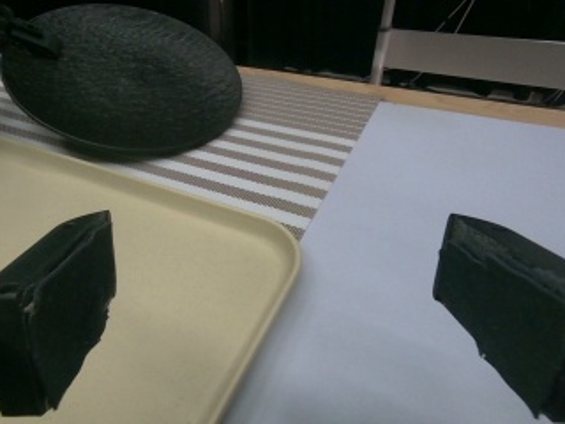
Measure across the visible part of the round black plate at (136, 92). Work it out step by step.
Actual size: about 20.8 cm
Opposite edges: (4, 53), (238, 107)
Apparent size = sqrt((238 - 4)^2 + (107 - 53)^2) = 240 px
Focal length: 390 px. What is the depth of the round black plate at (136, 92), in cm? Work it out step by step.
Depth = focal length * actual size / apparent size = 390 * 20.8 / 240 = 33.8 cm
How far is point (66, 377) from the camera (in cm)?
7.2
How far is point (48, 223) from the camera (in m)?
0.24
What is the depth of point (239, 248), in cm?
22.0
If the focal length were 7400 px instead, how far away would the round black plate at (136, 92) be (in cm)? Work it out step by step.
Depth = focal length * actual size / apparent size = 7400 * 20.8 / 240 = 641.3 cm
